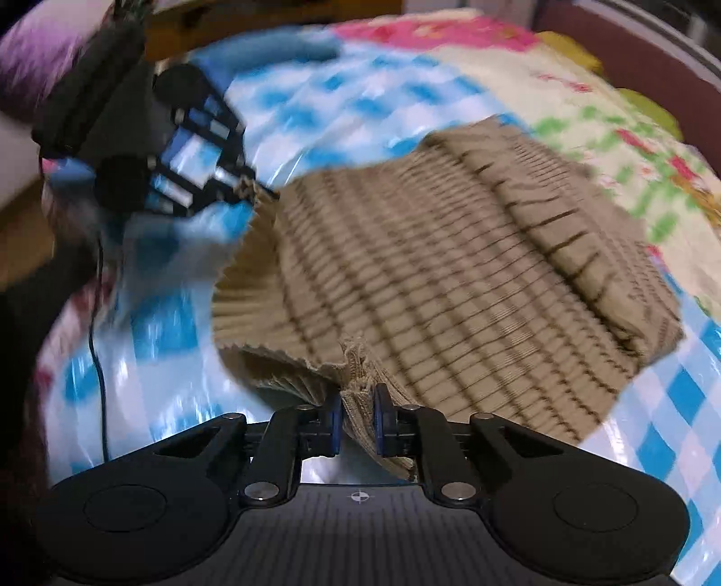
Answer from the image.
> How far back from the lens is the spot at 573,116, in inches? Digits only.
17.6
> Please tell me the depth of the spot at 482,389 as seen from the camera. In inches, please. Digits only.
8.7
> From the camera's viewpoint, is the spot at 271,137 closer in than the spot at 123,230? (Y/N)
N
